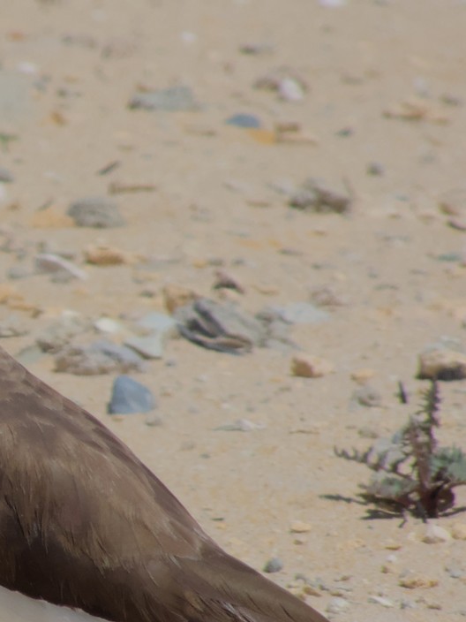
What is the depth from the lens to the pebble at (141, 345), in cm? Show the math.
Edge pixels: (125, 345), (163, 342)
True size across the view ≈ 23.7 cm
Apparent size = √((163 − 125)² + (345 − 342)²) = 38 px
Focal length ≈ 2810 px
Depth = focal length × true size / apparent size = 2810 × 23.7 / 38 = 1752.6 cm
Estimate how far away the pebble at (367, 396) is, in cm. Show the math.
Edge pixels: (353, 397), (381, 397)
True size across the view ≈ 16.6 cm
Apparent size = 381 − 353 = 28 px
Depth = focal length × true size / apparent size = 2810 × 16.6 / 28 = 1665.9 cm
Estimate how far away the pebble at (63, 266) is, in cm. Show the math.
Edge pixels: (36, 256), (84, 279)
True size across the view ≈ 36.9 cm
Apparent size = √((84 − 36)² + (279 − 256)²) = 53 px
Depth = focal length × true size / apparent size = 2810 × 36.9 / 53 = 1956.4 cm
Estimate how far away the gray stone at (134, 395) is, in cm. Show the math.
Edge pixels: (108, 403), (156, 403)
True size across the view ≈ 27.4 cm
Apparent size = 156 − 108 = 48 px
Depth = focal length × true size / apparent size = 2810 × 27.4 / 48 = 1604.0 cm
